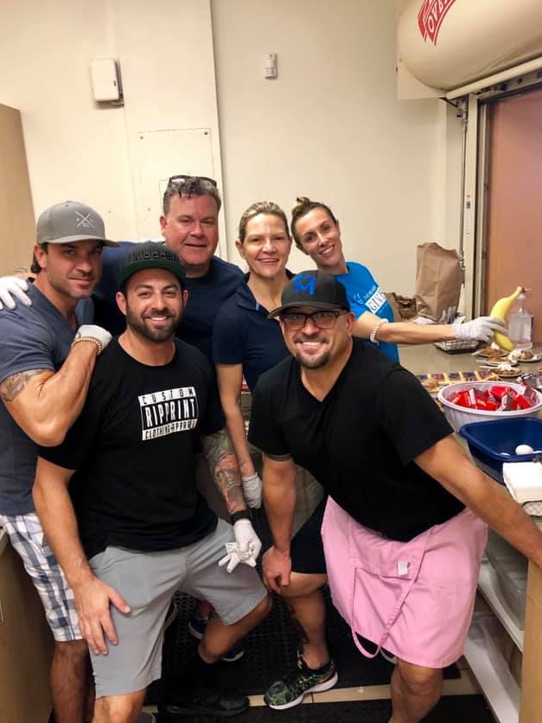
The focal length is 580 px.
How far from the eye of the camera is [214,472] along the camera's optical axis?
187 centimetres

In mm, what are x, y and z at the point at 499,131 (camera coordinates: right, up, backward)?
(1197, 1203, -3102)

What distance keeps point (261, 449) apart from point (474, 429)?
68 cm

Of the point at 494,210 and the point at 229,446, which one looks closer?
the point at 229,446

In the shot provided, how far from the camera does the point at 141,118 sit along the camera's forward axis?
3.33 m

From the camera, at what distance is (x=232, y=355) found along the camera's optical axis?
1.89m

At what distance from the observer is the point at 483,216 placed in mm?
3252

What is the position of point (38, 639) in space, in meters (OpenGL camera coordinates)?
(-0.72, -0.86, -1.78)

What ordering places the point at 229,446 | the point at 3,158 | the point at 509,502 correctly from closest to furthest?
the point at 509,502 → the point at 229,446 → the point at 3,158

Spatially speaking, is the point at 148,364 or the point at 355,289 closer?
the point at 148,364

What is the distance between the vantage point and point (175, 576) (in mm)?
1619

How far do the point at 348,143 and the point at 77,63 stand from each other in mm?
1621

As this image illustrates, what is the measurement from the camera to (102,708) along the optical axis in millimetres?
1425

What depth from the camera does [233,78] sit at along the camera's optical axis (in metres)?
3.40

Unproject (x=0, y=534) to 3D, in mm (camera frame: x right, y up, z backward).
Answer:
(-744, -475, -1588)

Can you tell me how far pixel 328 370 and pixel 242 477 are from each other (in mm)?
646

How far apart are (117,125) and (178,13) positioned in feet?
2.25

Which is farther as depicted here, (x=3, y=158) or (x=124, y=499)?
(x=3, y=158)

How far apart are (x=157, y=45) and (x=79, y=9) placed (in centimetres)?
48

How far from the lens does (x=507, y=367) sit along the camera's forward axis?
2522 millimetres

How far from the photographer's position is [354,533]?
65.6 inches

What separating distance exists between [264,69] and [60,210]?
2.27 metres

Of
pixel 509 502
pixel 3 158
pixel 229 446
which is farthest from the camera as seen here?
pixel 3 158
